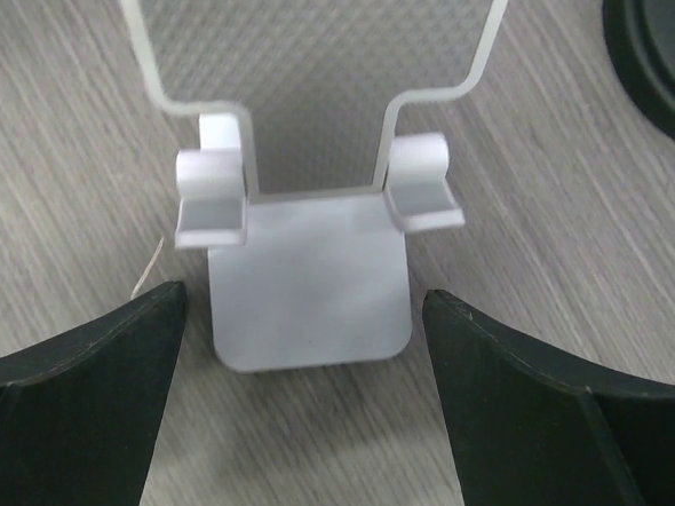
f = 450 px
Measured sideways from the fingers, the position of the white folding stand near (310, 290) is 0.1 in right.
